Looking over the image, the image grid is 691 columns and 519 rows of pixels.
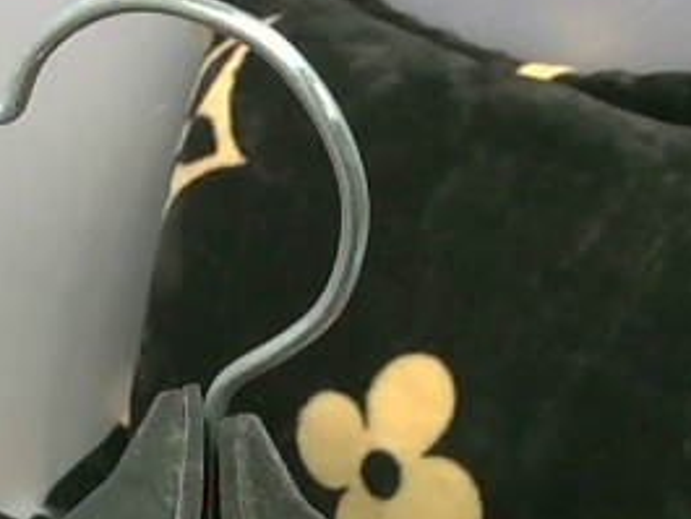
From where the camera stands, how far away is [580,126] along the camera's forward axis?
51.0cm

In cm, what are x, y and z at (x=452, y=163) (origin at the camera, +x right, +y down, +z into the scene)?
(5.1, -4.7, 51.1)

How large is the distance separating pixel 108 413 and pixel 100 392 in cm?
2.4

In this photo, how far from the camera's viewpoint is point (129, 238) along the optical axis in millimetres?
733

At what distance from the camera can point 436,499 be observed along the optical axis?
0.48 metres

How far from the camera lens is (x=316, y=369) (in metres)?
0.51

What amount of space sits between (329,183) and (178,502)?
0.44 m

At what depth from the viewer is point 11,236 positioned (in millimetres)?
642

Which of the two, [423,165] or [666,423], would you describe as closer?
[666,423]

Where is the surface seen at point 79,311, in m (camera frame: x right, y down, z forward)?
(-0.192, 0.038, 0.718)

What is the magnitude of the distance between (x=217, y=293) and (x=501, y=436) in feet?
0.61

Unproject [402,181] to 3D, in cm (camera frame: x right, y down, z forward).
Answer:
(2.7, -3.8, 51.6)

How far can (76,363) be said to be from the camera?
2.413ft

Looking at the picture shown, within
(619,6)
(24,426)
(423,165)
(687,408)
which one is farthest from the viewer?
(24,426)

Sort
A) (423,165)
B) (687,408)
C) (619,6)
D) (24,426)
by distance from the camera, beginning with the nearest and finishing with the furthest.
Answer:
(687,408) < (423,165) < (619,6) < (24,426)

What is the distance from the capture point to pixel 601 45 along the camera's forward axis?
24.39 inches

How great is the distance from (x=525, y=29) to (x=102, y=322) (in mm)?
357

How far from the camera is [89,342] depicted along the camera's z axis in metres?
0.74

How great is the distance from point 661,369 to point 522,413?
0.199 ft

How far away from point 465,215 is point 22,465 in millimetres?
412

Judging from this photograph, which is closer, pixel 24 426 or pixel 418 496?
pixel 418 496

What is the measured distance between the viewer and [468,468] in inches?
18.43

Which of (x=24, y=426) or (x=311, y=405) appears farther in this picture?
(x=24, y=426)
